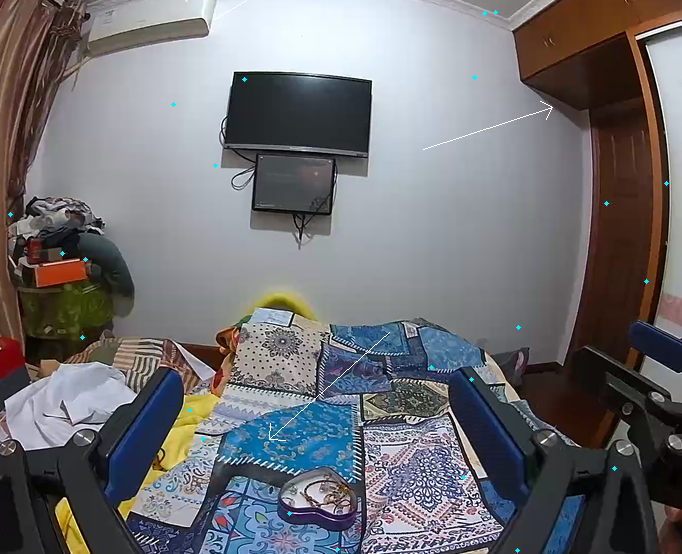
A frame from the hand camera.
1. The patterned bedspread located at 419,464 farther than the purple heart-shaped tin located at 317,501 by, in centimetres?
6.3 centimeters
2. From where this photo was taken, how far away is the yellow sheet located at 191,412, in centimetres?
60.4 centimeters
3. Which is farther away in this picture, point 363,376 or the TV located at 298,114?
the TV located at 298,114
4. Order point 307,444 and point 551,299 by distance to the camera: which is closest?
point 307,444
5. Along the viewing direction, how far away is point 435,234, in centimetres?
173.8 centimeters
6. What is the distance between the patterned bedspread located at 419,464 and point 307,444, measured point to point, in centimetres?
18.6 centimeters
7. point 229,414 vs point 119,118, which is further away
point 119,118
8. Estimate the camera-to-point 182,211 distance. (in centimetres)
153.7 centimeters
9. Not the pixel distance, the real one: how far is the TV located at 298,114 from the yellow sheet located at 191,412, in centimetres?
142.2 centimeters
